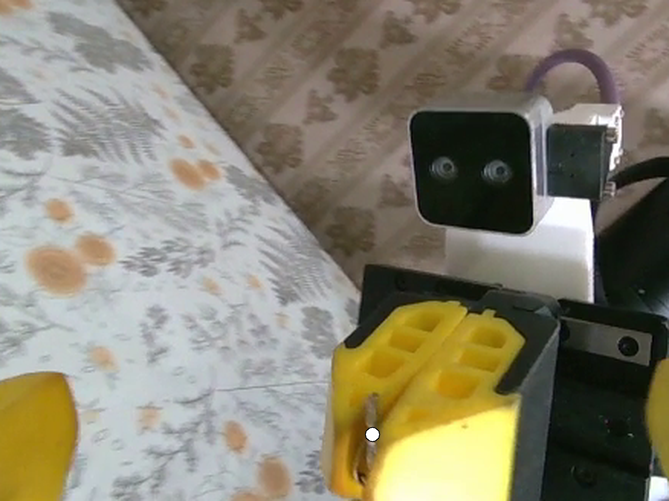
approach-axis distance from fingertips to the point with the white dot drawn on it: 2.2 cm
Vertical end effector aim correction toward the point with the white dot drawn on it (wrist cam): down
